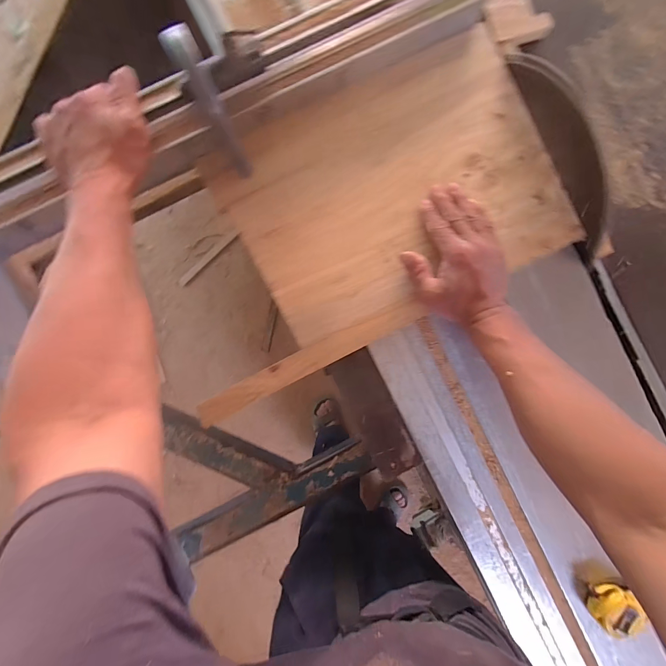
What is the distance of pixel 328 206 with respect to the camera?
0.411m

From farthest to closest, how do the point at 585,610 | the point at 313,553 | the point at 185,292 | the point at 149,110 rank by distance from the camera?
the point at 185,292 > the point at 313,553 > the point at 585,610 > the point at 149,110

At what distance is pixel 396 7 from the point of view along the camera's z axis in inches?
14.33

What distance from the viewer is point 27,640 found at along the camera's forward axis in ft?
0.436

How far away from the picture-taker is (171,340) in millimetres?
1251

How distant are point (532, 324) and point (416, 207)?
0.220m

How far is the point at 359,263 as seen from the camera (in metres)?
0.413

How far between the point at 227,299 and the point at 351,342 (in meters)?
0.951

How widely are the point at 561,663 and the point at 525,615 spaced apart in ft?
0.250

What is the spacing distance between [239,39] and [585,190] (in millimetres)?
418

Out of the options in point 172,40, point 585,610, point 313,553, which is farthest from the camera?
point 313,553

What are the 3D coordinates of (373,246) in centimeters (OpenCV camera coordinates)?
(5.0, -10.8, 41.7)

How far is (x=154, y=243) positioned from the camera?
1259 mm

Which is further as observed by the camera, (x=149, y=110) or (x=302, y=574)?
(x=302, y=574)

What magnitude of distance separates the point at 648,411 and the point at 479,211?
358 mm

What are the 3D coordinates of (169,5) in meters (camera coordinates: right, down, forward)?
(-0.424, -0.847, 0.865)

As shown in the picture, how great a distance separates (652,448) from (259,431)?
121.2 cm

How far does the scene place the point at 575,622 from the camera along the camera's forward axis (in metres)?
0.447

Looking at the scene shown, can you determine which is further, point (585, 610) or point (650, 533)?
point (585, 610)

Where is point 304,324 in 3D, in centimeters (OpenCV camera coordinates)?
(-3.5, -1.0, 41.0)

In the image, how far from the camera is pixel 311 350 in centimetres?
41.7

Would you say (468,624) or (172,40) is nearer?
(172,40)

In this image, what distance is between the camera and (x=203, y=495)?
125.2 cm
